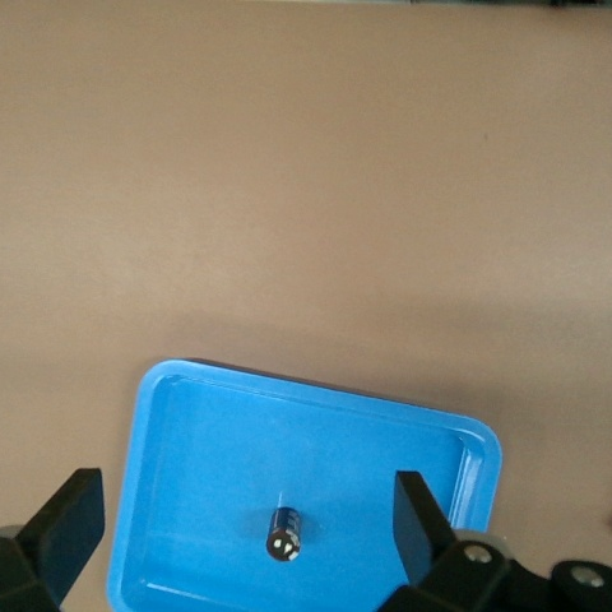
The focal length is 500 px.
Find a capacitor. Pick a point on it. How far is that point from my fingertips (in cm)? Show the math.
Where the fingertips would meet: at (248, 498), depth ≈ 16.4 cm
Capacitor: at (284, 534), depth ≈ 43.6 cm
Forward = object depth - fingertip depth = 43.6 - 16.4 = 27.2 cm
Right of the fingertips ≈ 1.5 cm
Down from the fingertips ≈ 13.6 cm
Distance = √(forward² + right² + down²) = √(27.2² + 1.5² + 13.6²) = 30.4 cm
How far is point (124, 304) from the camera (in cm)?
48.1
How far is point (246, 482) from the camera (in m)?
0.481
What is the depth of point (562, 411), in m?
0.458
